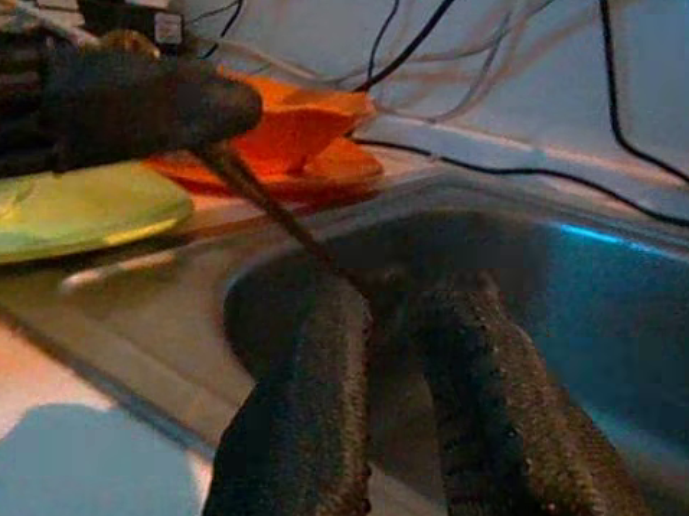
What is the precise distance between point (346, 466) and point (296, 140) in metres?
0.360

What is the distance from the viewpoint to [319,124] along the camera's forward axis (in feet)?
1.301

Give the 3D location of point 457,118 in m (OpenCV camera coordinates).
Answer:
(0.112, -0.138, 0.570)

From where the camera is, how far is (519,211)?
0.420 m

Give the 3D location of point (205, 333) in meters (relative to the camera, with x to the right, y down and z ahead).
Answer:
(-0.050, 0.027, 0.209)

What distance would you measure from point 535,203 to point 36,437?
1.241ft

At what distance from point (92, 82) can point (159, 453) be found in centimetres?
9.1

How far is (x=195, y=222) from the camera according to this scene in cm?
31.9

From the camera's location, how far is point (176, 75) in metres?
0.139

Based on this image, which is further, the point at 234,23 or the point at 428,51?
the point at 234,23

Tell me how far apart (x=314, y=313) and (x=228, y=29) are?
0.705 m

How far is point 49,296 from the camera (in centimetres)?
21.7

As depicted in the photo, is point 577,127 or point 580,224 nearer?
point 580,224

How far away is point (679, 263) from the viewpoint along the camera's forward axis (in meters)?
0.368

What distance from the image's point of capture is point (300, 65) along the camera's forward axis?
0.653 m

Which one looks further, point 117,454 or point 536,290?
point 536,290

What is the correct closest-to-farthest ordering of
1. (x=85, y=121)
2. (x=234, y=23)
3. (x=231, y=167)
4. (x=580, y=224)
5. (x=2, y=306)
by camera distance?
(x=85, y=121) < (x=231, y=167) < (x=2, y=306) < (x=580, y=224) < (x=234, y=23)

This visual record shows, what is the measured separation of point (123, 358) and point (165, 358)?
0.042ft

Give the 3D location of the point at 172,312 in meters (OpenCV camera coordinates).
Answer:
(-0.065, 0.020, 0.222)

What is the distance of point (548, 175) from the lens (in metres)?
0.513

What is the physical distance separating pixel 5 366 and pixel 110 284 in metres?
0.066

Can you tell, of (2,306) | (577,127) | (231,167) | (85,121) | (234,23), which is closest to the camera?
(85,121)

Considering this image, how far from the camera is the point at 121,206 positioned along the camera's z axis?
0.290 m
